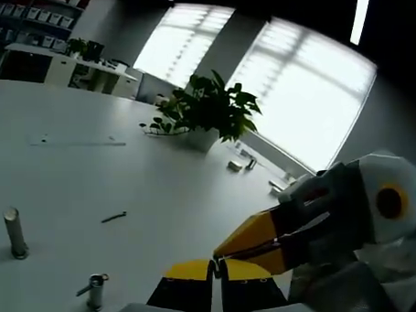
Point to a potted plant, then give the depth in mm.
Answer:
[206,112], 816 mm

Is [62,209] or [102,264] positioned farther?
[62,209]

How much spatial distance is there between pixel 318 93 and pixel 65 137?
2.58 metres

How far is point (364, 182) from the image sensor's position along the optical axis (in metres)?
0.11

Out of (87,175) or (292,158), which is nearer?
(87,175)

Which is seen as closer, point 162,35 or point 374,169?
point 374,169

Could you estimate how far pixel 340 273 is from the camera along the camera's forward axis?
9.55 inches

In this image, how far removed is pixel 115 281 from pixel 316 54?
2.94m

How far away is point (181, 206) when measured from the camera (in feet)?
1.34

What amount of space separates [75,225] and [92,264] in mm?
67

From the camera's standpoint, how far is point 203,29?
2957 mm

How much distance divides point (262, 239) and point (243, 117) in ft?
2.48

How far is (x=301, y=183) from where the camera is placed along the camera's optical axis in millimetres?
139

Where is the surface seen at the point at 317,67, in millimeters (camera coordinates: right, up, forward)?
(1443, 1228, 2092)

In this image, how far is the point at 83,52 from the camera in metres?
2.30

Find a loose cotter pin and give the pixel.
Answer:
(114,217)

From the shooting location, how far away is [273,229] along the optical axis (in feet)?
0.41

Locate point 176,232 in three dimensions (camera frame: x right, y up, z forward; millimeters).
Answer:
(-58, -137, 325)

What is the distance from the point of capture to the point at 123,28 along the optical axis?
4.04m
